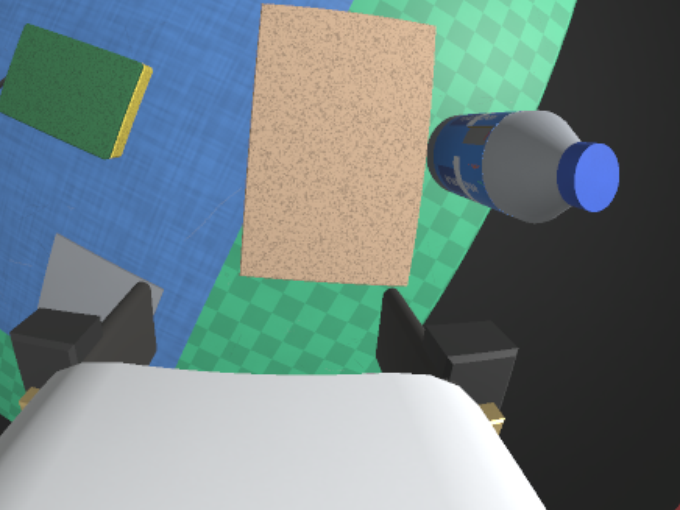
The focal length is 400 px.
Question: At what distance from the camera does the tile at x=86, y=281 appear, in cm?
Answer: 27.8 cm

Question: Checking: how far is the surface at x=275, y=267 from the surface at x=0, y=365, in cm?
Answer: 31.2 cm

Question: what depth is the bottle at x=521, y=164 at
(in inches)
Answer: 7.1 in

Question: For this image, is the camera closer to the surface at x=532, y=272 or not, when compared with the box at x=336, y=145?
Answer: No

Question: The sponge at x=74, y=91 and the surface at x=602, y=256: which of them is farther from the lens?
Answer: The surface at x=602, y=256

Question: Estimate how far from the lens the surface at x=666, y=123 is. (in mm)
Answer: 1140 mm

